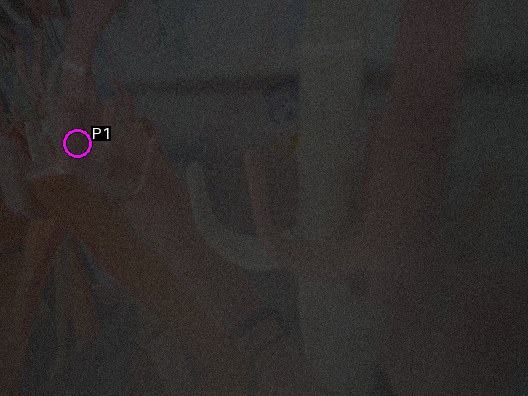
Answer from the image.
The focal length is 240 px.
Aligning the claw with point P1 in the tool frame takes 6.0 cm left and 5.8 cm up.
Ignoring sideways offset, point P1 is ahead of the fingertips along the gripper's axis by 2.6 cm.
